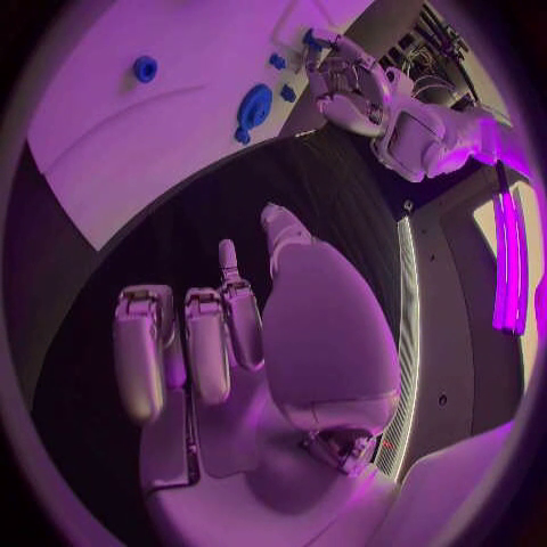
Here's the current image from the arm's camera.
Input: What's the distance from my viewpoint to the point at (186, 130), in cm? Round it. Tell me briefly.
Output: It's roughly 13 cm from the lens.
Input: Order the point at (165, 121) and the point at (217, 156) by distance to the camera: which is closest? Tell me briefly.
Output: The point at (165, 121) is closest.
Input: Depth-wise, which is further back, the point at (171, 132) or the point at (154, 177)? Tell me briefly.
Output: The more distant is the point at (154, 177).
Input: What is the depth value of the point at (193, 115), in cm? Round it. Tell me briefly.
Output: 12 cm or so.
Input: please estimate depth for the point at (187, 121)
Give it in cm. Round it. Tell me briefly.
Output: About 12 cm from the camera.
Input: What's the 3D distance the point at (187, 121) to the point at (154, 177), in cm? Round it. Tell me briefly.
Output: That's roughly 6 cm.
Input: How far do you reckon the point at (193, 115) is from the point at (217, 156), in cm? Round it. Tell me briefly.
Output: ~10 cm
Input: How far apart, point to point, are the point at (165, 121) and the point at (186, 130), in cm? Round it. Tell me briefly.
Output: I'd say 3 cm.
